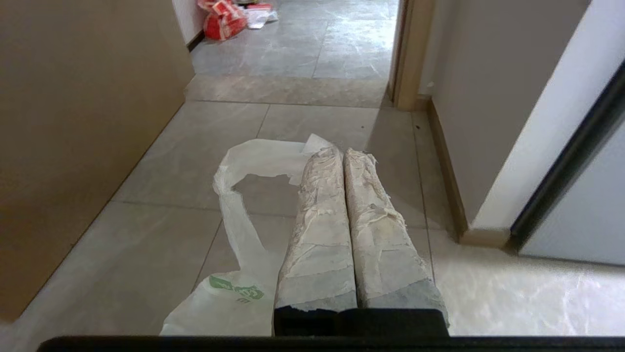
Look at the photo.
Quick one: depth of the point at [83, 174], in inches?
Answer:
36.4 inches
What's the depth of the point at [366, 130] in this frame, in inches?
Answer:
49.0 inches
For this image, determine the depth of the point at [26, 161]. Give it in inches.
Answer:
29.9 inches
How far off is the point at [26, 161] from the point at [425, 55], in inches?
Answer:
49.5 inches
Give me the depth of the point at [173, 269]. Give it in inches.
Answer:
33.4 inches
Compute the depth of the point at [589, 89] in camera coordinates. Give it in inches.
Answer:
21.2 inches
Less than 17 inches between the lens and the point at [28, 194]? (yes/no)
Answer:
no
